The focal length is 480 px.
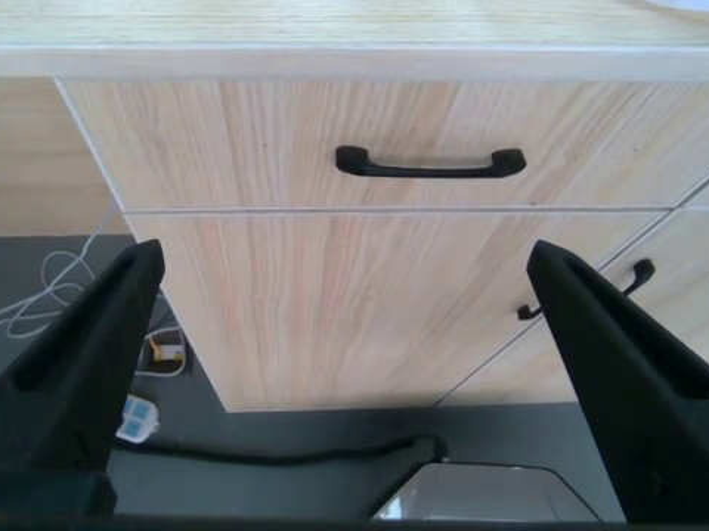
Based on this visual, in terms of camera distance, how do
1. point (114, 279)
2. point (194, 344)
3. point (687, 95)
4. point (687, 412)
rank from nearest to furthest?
point (687, 412) → point (114, 279) → point (687, 95) → point (194, 344)

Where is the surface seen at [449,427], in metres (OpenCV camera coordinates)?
(0.220, 0.382, 1.167)

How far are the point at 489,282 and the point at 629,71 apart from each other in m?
0.298

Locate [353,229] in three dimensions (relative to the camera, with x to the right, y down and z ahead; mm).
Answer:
(-2, -33, 455)

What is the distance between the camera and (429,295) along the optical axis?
60.0cm

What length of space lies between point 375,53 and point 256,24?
2.77 inches

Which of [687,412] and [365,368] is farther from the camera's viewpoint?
[365,368]

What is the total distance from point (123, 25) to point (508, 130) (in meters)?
0.259

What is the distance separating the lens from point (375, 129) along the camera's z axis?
1.130ft

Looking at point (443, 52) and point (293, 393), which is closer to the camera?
point (443, 52)

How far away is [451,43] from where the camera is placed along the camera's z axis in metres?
0.290

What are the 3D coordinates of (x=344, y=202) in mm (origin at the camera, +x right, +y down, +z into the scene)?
(-9, -53, 418)

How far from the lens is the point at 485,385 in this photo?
1025 mm

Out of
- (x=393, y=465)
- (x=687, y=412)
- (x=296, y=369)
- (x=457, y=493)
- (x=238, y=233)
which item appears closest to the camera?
(x=687, y=412)

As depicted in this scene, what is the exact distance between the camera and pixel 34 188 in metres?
1.058

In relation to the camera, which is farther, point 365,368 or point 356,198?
point 365,368

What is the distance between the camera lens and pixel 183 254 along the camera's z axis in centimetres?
46.3

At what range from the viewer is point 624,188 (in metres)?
0.440

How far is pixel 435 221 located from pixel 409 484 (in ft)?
2.226

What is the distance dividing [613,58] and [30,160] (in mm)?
1081

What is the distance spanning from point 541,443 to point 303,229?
0.987m

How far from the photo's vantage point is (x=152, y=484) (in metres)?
1.015

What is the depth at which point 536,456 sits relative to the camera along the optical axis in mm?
1164
